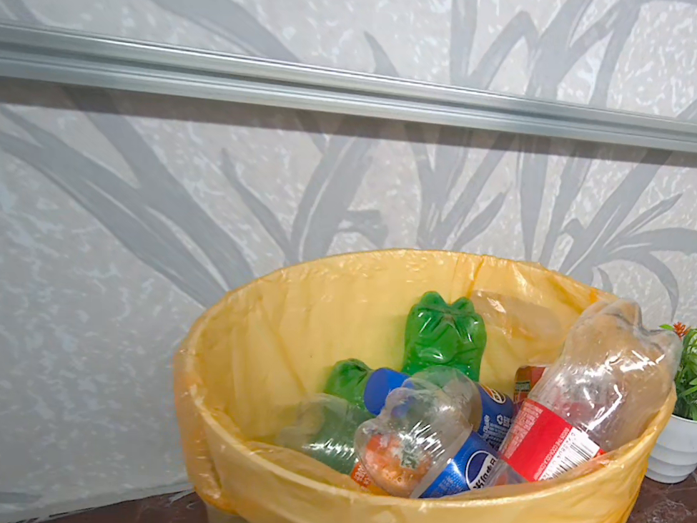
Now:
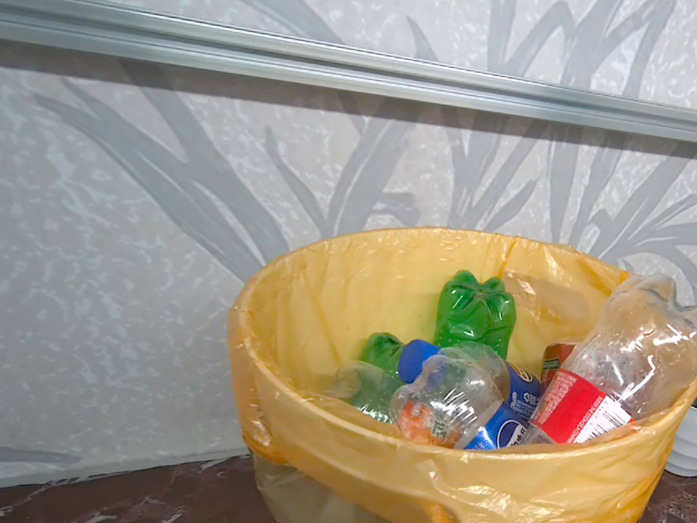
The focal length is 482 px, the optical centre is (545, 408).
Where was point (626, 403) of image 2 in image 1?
[594, 433]
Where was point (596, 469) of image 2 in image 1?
[564, 508]
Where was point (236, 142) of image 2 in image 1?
[191, 165]
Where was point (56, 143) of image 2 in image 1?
out of view
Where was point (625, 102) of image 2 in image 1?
[592, 112]
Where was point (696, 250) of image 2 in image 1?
[671, 255]
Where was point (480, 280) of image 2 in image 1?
[448, 301]
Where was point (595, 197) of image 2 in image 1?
[566, 207]
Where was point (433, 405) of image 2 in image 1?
[401, 437]
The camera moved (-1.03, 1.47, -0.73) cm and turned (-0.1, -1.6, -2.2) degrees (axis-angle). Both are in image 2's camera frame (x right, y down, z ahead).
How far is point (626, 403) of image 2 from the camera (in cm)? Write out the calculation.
In image 1: (594, 433)
Lens distortion: small
Without the rotation = (594, 433) rotated by (0.1, 1.6, 2.2) degrees = (607, 434)
Shift in y = 434 - 403 = 31 px
Pixels from centre = 434 - 408 = 26 px
Depth = (focal length × move down - pixels from centre × move ahead) / shift = (482 × 1.47 - 26 × (-0.73)) / 31 = (708.54 - (-18.98)) / 31 = 727.52 / 31 = 23.5 cm
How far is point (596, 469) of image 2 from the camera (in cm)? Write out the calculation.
In image 1: (564, 508)
Lens distortion: small
Without the rotation = (564, 508) rotated by (0.1, 1.6, 2.2) degrees = (574, 508)
Shift in y = 508 - 469 = 39 px
Pixels from centre = 508 - 408 = 100 px
Depth = (focal length × move down - pixels from centre × move ahead) / shift = (482 × 1.47 - 100 × (-0.73)) / 39 = (708.54 - (-73)) / 39 = 781.54 / 39 = 20.0 cm
